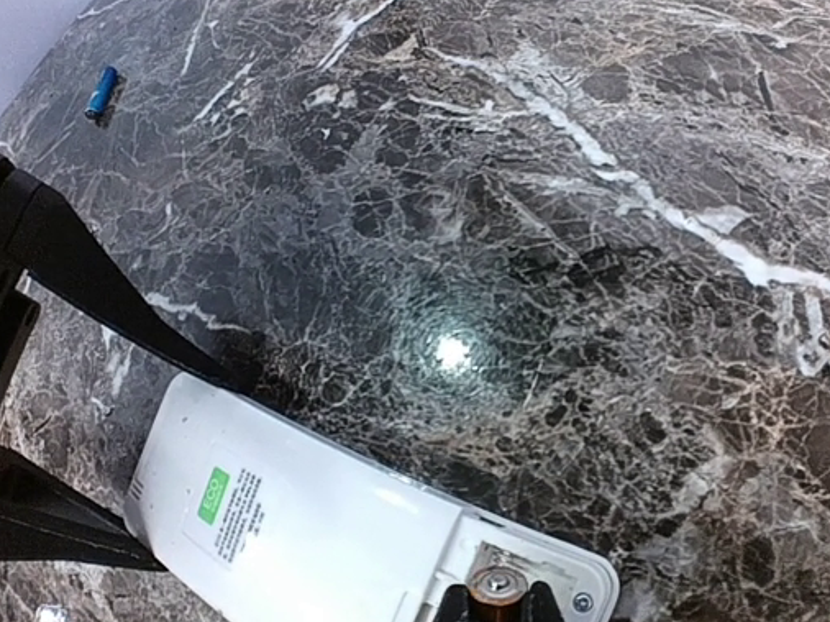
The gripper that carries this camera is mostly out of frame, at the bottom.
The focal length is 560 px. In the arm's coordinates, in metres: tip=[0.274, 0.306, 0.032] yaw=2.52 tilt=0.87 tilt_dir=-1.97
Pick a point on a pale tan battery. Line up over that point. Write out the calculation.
Pale tan battery: pixel (497, 589)
Spot straight below the gripper: (497, 607)
Error right in the picture ≈ 0.004 m
Error up in the picture ≈ 0.005 m
Picture right, in the arm's axes = (cos(yaw), sin(yaw)) = (cos(2.52), sin(2.52)) = (-0.813, 0.582)
Picture up, in the arm's axes = (-sin(yaw), cos(yaw)) = (-0.582, -0.813)
Move = error right * picture right + error up * picture up = 0.004 * (-0.813, 0.582) + 0.005 * (-0.582, -0.813) = (-0.006, -0.002) m
Target = tip + move = (0.274, 0.306) + (-0.006, -0.002) = (0.268, 0.304) m
Distance to move = sqrt((-0.006)^2 + (-0.002)^2) = 0.006 m
Lined up to begin with (within 0.02 m)? 0.006 < 0.02, so yes
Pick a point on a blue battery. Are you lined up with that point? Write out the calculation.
Blue battery: pixel (104, 94)
Spot straight below the gripper: (497, 607)
Error right in the picture ≈ -0.262 m
Error up in the picture ≈ 0.254 m
Picture right, in the arm's axes = (cos(yaw), sin(yaw)) = (cos(2.52), sin(2.52)) = (-0.813, 0.582)
Picture up, in the arm's axes = (-sin(yaw), cos(yaw)) = (-0.582, -0.813)
Move = error right * picture right + error up * picture up = -0.262 * (-0.813, 0.582) + 0.254 * (-0.582, -0.813) = (0.065, -0.359) m
Target = tip + move = (0.274, 0.306) + (0.065, -0.359) = (0.339, -0.053) m
Distance to move = sqrt(0.065^2 + (-0.359)^2) = 0.365 m
Lined up (within 0.02 m)? 0.365 >= 0.02, so no
